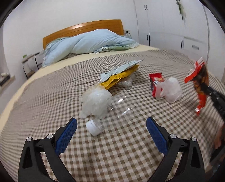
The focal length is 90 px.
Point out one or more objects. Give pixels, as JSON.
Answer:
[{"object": "clear bottle", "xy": [112, 112]}, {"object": "yellow wrapper", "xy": [119, 78]}]

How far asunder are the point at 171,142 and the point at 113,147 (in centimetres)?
8.9

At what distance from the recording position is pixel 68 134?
0.07 metres

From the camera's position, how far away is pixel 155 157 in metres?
0.09

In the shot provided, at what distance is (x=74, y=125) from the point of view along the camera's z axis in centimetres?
9.3

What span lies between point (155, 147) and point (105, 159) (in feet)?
0.25

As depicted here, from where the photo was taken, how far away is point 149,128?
0.298 ft

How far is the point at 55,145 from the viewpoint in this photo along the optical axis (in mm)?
51

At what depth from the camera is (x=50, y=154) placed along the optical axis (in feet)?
0.12

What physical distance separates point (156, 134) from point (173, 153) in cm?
3.5

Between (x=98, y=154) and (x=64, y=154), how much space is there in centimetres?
5.8

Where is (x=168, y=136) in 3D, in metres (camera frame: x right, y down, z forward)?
(0.051, 0.039, 0.057)

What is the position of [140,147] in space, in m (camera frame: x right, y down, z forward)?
(0.043, 0.082, 0.106)

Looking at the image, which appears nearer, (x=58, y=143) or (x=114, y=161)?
(x=58, y=143)

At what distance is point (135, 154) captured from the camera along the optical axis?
0.10 m

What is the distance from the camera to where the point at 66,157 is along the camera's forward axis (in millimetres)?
94

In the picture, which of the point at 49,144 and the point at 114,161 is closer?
the point at 49,144
